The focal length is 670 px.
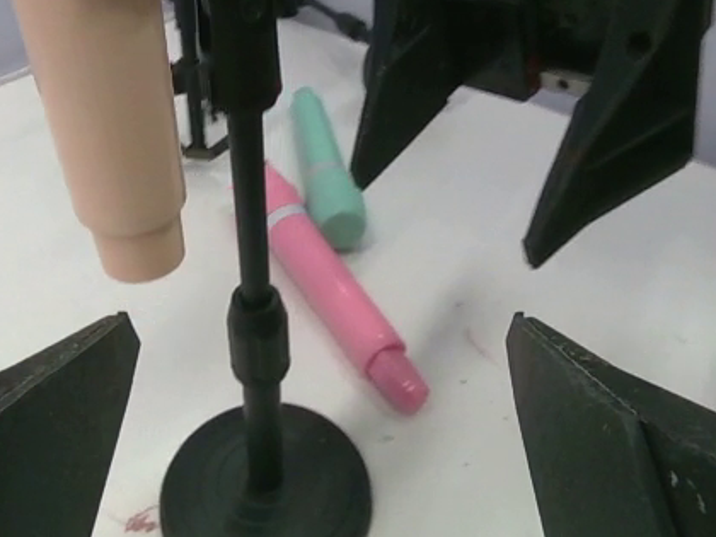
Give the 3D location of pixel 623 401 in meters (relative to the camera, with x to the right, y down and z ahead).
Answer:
(0.038, 0.019, 0.096)

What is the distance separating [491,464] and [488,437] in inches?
0.71

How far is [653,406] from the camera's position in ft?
0.310

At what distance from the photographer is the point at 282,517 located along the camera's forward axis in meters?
0.336

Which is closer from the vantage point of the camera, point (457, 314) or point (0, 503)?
point (0, 503)

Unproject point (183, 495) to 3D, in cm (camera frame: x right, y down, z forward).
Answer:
(-8.9, 11.6, 34.1)

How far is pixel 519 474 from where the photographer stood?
1.237 feet

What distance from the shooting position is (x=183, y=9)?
481mm

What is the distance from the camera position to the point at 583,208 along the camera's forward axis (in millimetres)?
240

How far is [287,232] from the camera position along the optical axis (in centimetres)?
47.0

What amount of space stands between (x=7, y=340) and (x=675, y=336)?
0.448 metres

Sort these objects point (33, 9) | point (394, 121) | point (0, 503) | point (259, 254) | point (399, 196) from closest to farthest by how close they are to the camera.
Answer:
point (0, 503), point (33, 9), point (259, 254), point (394, 121), point (399, 196)

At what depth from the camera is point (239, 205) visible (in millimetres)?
222

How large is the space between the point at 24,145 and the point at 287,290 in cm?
30.2

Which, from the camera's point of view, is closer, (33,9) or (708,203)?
(33,9)

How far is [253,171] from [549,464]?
132 mm

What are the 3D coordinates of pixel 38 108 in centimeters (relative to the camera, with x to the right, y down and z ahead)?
(-31.2, -15.6, 63.9)

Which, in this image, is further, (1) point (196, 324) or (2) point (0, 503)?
(1) point (196, 324)

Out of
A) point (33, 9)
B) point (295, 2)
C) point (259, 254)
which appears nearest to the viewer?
point (33, 9)

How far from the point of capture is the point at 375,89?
0.280 metres

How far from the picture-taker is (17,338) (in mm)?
425

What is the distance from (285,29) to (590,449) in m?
0.793

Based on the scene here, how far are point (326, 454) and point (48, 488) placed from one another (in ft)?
0.877
